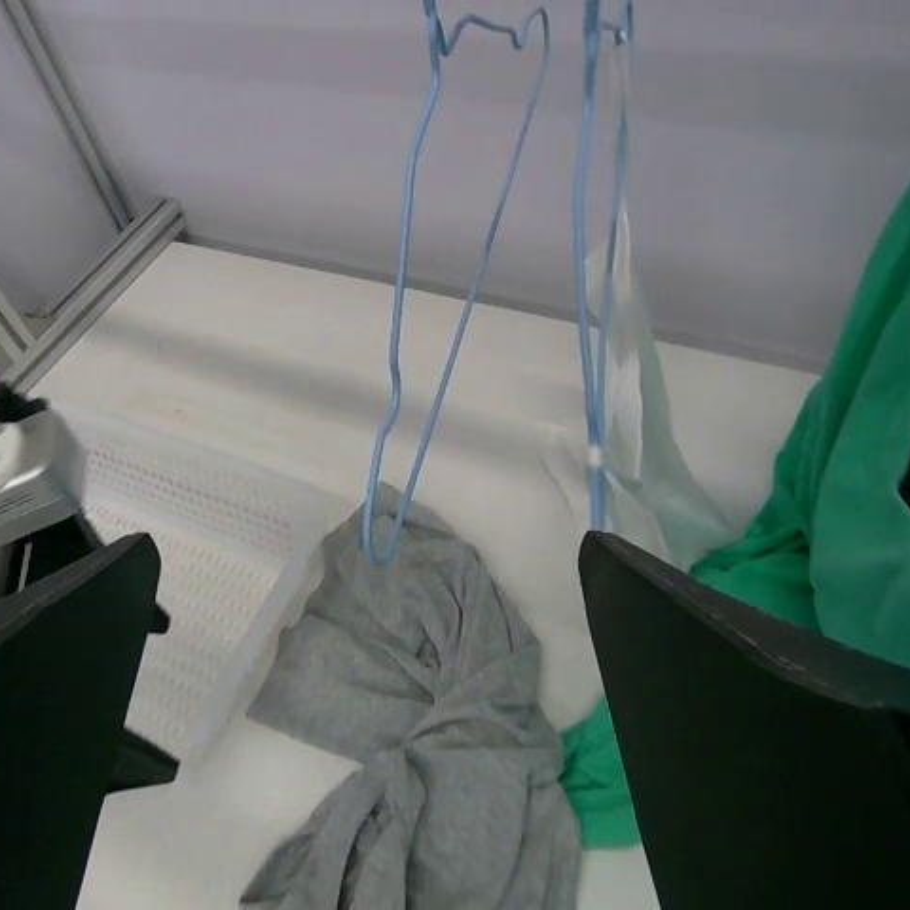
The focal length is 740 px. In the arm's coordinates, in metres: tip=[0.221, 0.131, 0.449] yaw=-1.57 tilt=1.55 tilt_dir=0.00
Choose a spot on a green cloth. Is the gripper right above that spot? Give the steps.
Green cloth: at (835, 558)
Where the gripper would land: (475, 885)
Gap right in the image ≈ 0.191 m
Gap up in the image ≈ 0.105 m
Image right, in the arm's axes = (cos(yaw), sin(yaw)) = (cos(-1.57), sin(-1.57)) = (0.001, -1.000)
Image up, in the arm's axes = (-sin(yaw), cos(yaw)) = (1.000, 0.001)
Move = gap right × image right + gap up × image up = 0.191 × (0.001, -1.000) + 0.105 × (1.000, 0.001) = (0.105, -0.191) m
Target = tip + move = (0.221, 0.131) + (0.105, -0.191) = (0.326, -0.060) m
Distance to move = √(0.105² + (-0.191)²) = 0.218 m
Lined up (within 0.02 m)? 0.218 ≥ 0.02, so no
